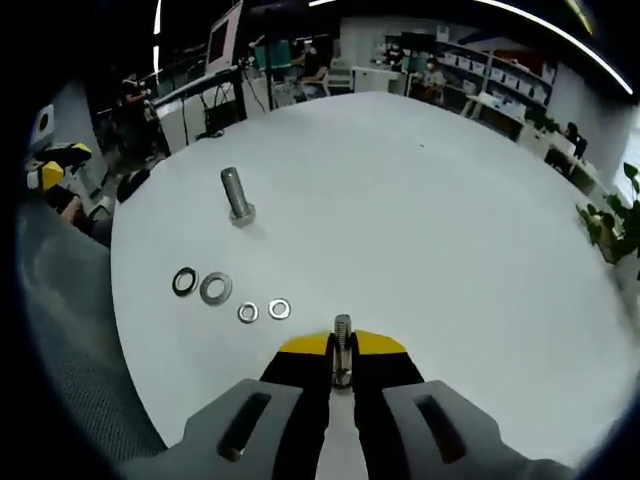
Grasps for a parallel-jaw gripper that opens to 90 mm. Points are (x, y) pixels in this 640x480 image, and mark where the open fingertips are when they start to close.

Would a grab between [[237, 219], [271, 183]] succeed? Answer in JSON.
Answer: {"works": false, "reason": "misses"}

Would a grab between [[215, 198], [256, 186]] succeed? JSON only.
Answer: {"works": true}

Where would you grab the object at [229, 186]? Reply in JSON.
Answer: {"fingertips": [[218, 194], [253, 195]]}

